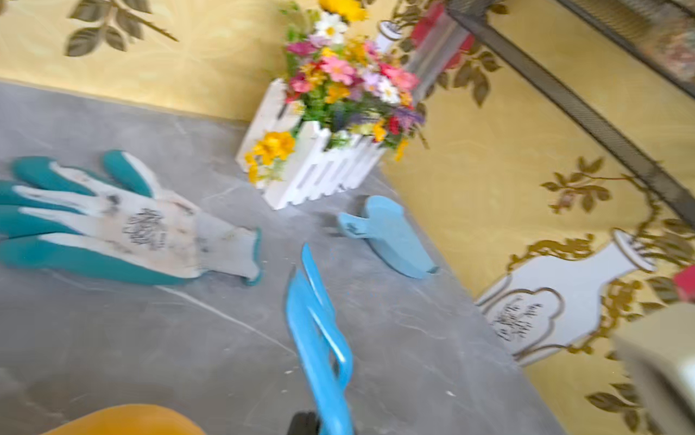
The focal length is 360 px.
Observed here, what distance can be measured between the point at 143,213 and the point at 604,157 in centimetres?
60.5

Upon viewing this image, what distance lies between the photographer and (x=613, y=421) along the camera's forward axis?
54.1 cm

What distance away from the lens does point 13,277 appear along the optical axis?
23.6cm

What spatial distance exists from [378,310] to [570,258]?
0.328 m

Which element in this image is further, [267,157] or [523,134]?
[523,134]

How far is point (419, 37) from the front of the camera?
69.3 cm

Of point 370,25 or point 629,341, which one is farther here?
point 370,25

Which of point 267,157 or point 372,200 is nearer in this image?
point 267,157

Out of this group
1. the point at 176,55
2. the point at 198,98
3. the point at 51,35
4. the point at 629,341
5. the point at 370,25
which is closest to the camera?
the point at 629,341

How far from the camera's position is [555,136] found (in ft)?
1.955

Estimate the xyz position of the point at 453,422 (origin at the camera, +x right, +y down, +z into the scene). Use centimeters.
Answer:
(11.2, 20.7, 39.9)

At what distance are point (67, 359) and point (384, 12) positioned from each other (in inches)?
23.56

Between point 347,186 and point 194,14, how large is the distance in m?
0.302

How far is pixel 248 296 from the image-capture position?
0.347 m

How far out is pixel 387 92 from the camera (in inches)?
16.85

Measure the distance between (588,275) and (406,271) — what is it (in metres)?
0.271

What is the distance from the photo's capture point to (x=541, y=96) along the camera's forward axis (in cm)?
61.1

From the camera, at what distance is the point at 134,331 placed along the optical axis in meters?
0.261

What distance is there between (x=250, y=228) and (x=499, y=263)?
44.2 centimetres

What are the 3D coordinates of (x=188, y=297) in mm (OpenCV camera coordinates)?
(-141, 66, 307)

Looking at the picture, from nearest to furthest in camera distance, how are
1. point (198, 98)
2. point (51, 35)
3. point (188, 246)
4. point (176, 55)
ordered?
point (188, 246)
point (51, 35)
point (176, 55)
point (198, 98)

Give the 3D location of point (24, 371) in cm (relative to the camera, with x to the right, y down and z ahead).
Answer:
(-20.3, 9.0, 20.8)

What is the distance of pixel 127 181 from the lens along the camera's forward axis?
1.087ft
